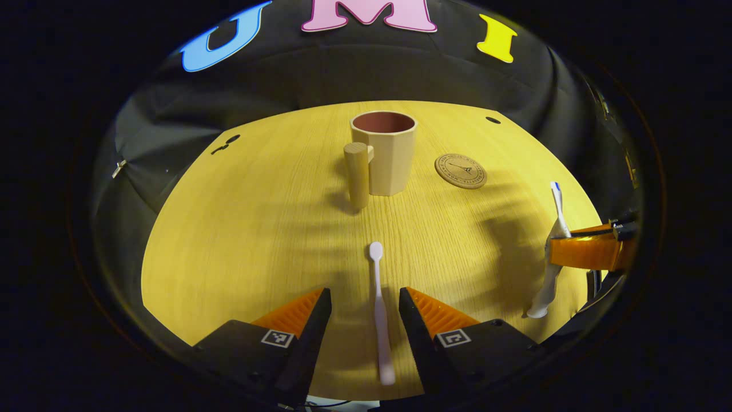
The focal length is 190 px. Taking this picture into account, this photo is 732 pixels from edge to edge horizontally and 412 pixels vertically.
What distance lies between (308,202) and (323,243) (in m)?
0.076

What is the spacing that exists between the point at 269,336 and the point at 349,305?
0.111 metres

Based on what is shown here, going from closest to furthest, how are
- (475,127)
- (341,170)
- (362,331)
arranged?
(362,331)
(341,170)
(475,127)

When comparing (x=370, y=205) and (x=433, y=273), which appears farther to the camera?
(x=370, y=205)

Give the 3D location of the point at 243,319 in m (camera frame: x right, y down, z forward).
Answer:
(-0.142, 0.143, 0.142)

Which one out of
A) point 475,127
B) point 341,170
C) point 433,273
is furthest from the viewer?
point 475,127

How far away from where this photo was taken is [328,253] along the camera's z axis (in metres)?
0.196

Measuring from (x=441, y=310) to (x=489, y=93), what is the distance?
28.56 inches

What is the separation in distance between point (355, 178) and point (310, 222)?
9.4 cm

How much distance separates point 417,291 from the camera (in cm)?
13.1

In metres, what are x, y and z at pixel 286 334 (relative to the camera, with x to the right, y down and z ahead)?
(-0.039, 0.069, 0.065)

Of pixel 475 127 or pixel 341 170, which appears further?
pixel 475 127

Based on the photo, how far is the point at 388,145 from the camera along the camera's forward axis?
0.573 ft

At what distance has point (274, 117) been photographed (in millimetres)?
473

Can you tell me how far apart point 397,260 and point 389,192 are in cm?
10.1

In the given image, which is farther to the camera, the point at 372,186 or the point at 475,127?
the point at 475,127

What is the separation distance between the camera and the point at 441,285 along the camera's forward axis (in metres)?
0.165

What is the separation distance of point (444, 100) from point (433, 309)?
652mm

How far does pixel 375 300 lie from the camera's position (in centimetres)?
16.1

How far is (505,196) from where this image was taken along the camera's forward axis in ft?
0.753

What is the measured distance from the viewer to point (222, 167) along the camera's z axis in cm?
32.7

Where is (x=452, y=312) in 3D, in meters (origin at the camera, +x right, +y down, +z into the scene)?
(0.058, 0.076, 0.093)

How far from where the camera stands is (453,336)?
6.2 centimetres
